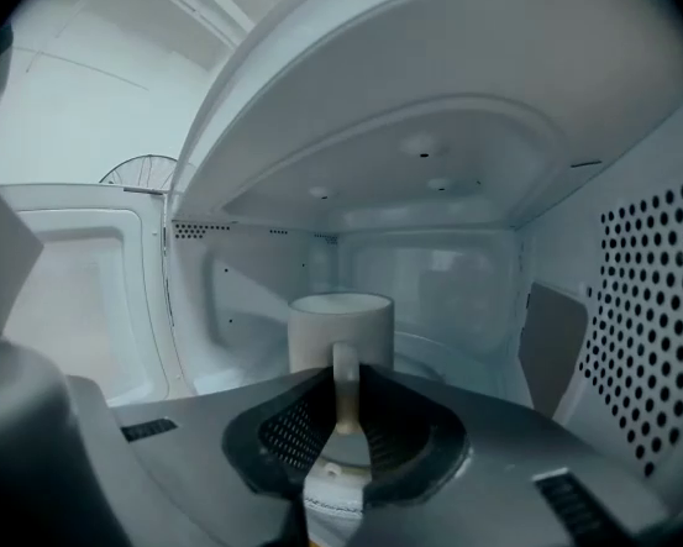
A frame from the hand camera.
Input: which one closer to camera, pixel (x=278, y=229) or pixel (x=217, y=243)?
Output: pixel (x=217, y=243)
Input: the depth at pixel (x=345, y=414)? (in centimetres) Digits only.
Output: 9
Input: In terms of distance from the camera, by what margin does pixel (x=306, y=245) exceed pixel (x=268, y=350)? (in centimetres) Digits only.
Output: 6
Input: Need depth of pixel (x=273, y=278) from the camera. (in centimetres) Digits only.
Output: 26
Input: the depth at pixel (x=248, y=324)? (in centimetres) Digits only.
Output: 23
